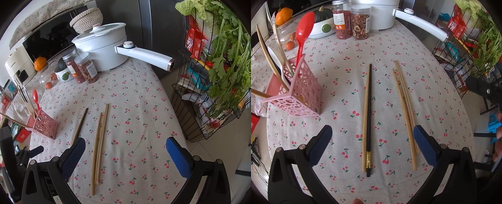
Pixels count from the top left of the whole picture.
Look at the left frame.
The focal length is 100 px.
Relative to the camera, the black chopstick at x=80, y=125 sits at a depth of 268mm.
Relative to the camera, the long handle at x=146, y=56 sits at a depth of 245mm.
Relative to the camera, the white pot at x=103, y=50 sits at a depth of 288mm.
